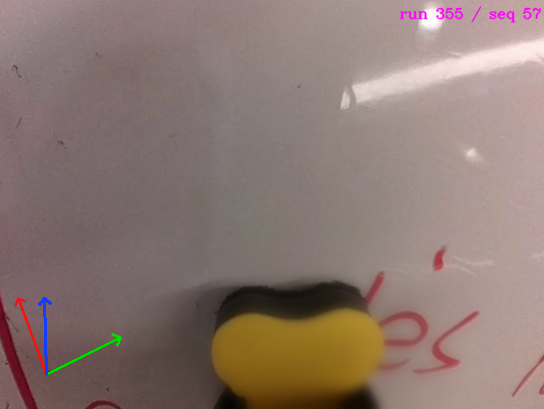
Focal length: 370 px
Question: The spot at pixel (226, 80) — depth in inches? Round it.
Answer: ~3 inches

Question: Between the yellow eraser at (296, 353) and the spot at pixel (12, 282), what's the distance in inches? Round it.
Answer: ~3 inches

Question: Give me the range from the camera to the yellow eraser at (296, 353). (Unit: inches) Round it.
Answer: ~3 inches

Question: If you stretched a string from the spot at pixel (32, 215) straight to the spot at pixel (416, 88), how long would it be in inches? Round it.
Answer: ~4 inches

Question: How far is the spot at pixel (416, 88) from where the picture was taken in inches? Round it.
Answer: ~3 inches

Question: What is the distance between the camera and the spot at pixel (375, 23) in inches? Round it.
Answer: ~3 inches

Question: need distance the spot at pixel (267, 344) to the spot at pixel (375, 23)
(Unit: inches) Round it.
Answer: ~3 inches

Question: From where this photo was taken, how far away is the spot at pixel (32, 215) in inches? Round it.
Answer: ~3 inches

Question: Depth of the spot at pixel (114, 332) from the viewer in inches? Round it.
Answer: ~4 inches

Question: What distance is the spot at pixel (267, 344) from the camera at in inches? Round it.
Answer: ~3 inches

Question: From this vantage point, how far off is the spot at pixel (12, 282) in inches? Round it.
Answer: ~4 inches

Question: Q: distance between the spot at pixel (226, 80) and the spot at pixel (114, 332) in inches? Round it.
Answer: ~3 inches

